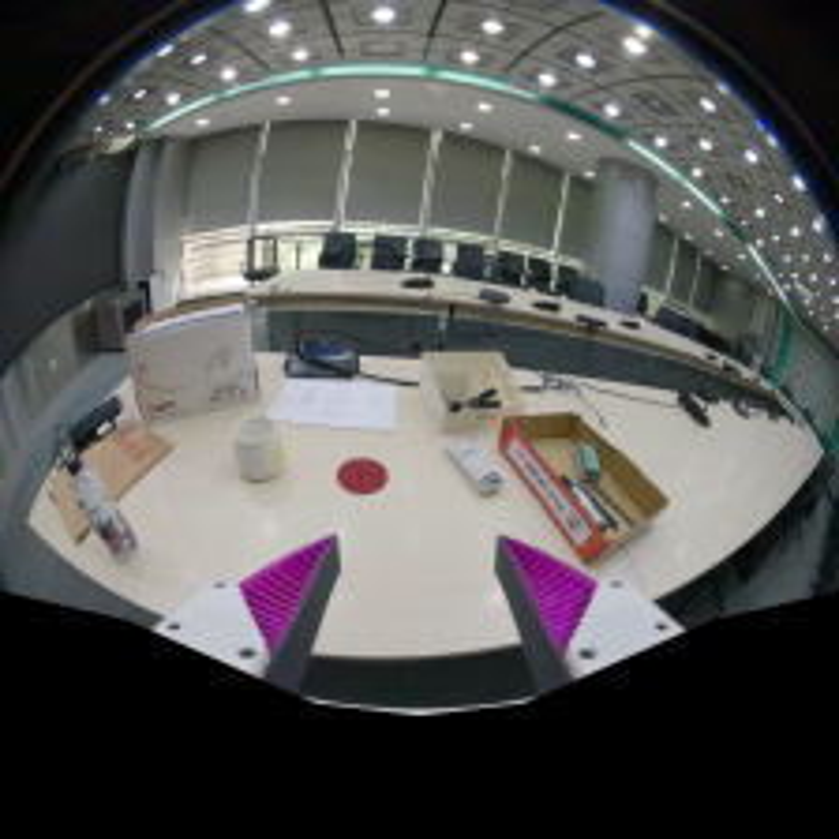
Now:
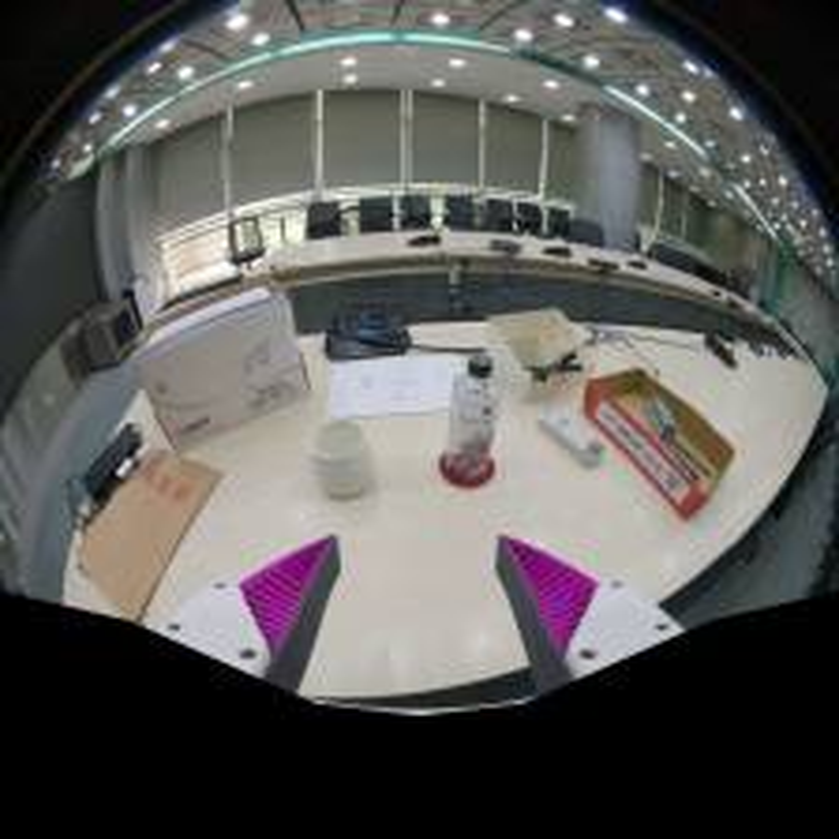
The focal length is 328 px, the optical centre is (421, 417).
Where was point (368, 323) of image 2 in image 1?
[330, 350]
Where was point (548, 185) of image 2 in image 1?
[562, 241]
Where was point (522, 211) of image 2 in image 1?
[533, 267]
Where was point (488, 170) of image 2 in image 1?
[505, 221]
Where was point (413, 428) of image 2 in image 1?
[331, 439]
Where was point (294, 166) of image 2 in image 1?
[319, 193]
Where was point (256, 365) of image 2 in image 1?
[216, 365]
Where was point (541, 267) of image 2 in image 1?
[525, 320]
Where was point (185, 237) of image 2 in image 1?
[207, 243]
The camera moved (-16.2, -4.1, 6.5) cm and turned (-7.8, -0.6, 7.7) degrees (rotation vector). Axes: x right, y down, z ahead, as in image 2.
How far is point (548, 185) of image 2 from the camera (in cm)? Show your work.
Match in image 1: (562, 241)
Lens distortion: too large to triangulate
Depth ≈ 484.8 cm
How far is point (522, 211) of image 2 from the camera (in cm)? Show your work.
Match in image 1: (533, 267)
Lens distortion: too large to triangulate
Depth ≈ 488.2 cm
